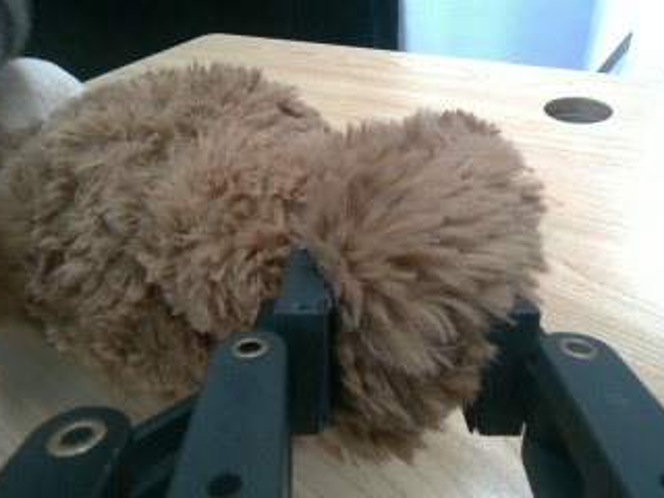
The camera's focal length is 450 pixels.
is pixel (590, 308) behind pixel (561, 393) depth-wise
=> Yes
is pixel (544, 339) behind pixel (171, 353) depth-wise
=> No
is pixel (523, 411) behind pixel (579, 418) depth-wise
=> Yes
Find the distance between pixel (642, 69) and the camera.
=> 165.9 cm or so.
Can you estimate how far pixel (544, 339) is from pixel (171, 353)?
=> About 10.3 cm.
